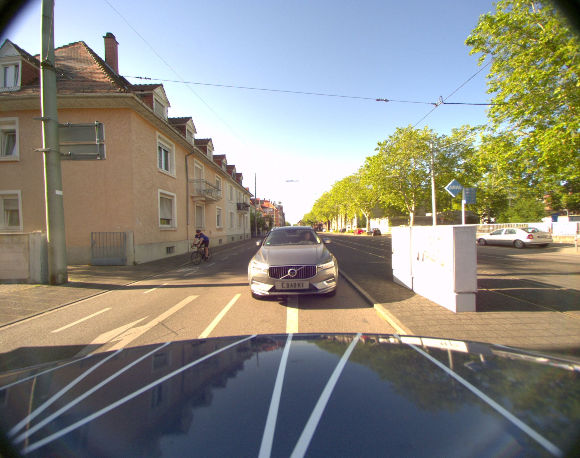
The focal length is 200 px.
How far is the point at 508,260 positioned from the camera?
8737mm

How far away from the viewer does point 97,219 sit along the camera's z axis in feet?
30.3

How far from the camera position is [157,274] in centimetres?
830

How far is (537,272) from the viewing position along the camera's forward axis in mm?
6446

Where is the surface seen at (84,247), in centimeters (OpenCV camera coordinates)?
(-942, 71, 927)

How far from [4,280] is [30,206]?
5592 millimetres

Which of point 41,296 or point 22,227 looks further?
point 22,227

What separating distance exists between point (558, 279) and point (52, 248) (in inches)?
557

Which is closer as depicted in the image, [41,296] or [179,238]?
[41,296]

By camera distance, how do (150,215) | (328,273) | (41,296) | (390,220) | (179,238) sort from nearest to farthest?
(328,273), (41,296), (150,215), (179,238), (390,220)

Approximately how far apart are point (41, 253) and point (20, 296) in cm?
121

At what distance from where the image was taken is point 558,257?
33.1ft

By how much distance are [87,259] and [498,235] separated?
83.6 ft

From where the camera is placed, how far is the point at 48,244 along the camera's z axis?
576 centimetres

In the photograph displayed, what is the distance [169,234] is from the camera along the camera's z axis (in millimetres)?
11976

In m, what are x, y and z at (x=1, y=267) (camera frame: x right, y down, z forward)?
(-8.26, 1.02, 5.80)

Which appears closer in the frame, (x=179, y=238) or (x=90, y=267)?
(x=90, y=267)

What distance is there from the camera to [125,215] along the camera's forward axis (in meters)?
9.25

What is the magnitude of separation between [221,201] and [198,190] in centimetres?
627

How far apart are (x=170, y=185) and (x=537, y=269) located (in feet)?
55.5

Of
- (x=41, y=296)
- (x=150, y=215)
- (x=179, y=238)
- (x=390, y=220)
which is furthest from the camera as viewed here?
(x=390, y=220)

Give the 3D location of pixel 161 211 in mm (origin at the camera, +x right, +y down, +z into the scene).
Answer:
(-7387, -1114, 11644)

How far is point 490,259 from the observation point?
875 cm
